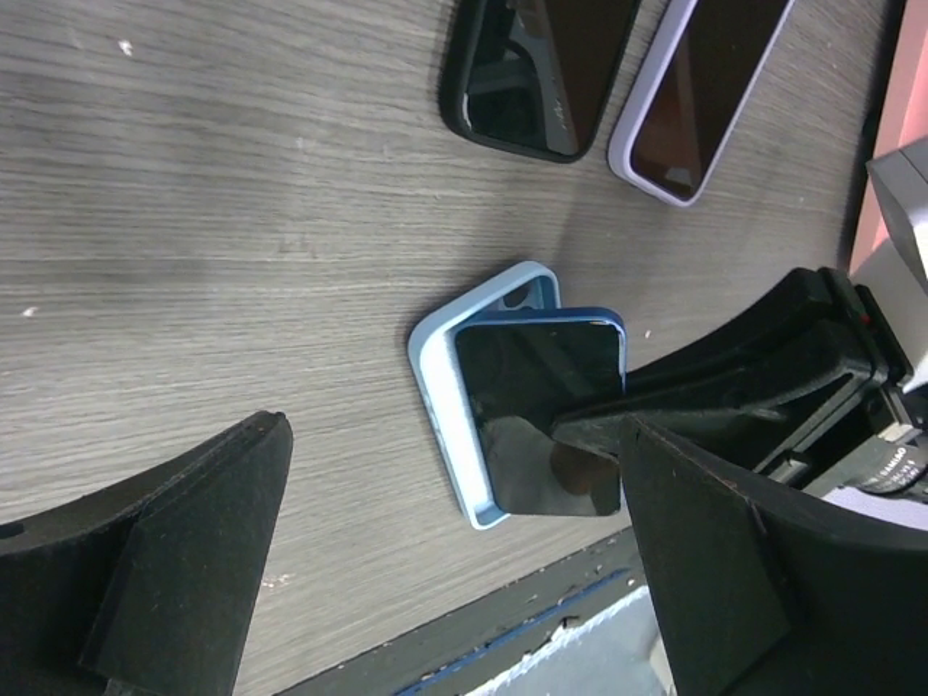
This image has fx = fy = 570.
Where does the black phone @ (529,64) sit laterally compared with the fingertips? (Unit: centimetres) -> 2.7 centimeters right.
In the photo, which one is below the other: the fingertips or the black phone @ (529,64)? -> The fingertips.
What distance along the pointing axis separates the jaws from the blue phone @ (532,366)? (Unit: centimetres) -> 6.8 centimeters.
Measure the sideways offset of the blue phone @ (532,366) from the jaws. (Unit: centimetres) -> 3.2 centimeters right.
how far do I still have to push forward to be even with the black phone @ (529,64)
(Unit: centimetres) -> 12.4 centimeters.
